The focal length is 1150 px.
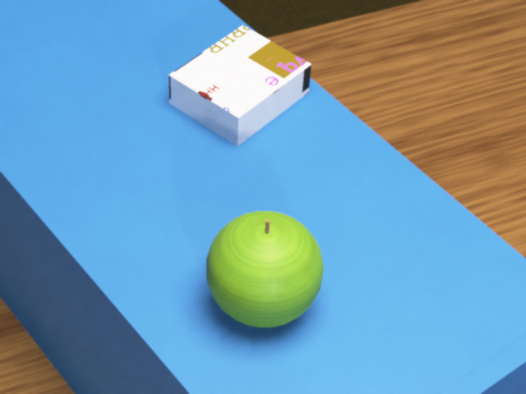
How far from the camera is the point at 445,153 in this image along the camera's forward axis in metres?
1.116

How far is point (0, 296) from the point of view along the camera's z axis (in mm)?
968

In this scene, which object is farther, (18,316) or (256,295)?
(18,316)

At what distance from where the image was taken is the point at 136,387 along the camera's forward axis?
767 mm

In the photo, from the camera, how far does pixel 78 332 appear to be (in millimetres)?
823

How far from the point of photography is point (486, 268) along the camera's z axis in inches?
30.08

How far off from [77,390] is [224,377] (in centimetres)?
23.8

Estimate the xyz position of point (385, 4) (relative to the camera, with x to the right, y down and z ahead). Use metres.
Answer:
(0.269, -0.424, 2.521)

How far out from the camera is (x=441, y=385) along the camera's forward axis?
0.697 metres

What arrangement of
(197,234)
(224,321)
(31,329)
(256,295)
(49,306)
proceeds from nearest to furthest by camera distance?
(256,295) < (224,321) < (197,234) < (49,306) < (31,329)

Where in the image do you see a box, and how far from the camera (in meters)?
(239,84), 0.838 meters

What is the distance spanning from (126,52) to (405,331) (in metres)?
0.334

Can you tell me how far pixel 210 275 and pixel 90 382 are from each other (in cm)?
20.6

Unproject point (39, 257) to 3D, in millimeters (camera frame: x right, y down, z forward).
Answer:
(-161, 43, 822)

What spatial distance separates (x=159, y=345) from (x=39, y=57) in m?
0.298

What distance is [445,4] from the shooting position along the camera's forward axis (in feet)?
4.214

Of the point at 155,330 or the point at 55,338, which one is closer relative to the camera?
the point at 155,330

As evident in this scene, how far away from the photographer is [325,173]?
0.820 m
